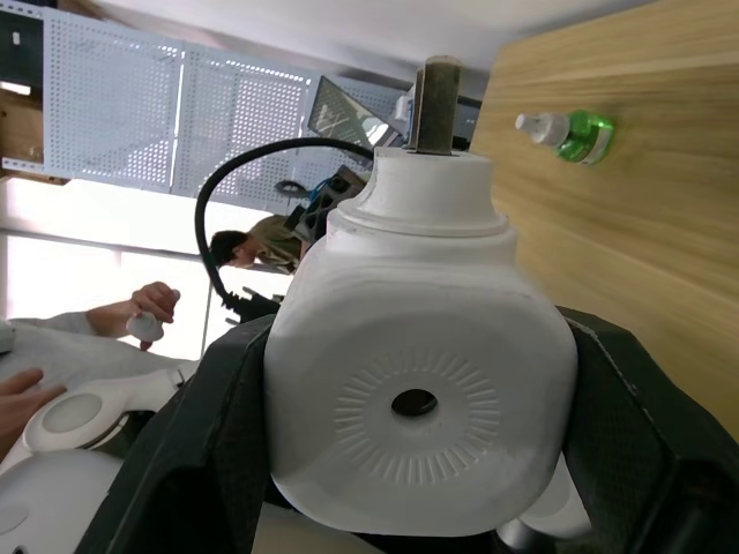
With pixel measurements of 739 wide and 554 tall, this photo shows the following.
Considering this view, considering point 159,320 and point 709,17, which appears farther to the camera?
point 159,320

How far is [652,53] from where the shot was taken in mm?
326

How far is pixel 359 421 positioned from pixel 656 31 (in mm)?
385

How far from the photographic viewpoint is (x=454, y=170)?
2.90 inches

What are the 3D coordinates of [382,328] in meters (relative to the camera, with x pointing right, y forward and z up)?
(0.002, 0.073, -0.008)

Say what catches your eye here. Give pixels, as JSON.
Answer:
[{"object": "person", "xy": [241, 248]}]

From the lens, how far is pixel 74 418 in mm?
316

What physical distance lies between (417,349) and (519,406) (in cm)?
2.1

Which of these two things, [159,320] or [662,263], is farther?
[159,320]

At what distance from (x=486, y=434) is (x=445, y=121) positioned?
0.057m

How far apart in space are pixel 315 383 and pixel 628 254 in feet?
1.025

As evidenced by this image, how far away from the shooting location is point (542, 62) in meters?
0.464

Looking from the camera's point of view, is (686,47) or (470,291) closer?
(470,291)

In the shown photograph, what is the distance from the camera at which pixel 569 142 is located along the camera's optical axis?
0.374m

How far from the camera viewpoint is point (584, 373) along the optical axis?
0.078 metres

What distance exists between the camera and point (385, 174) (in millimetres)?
78

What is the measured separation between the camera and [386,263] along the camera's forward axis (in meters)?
0.076

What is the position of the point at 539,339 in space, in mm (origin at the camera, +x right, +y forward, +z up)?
(28, 74, -10)
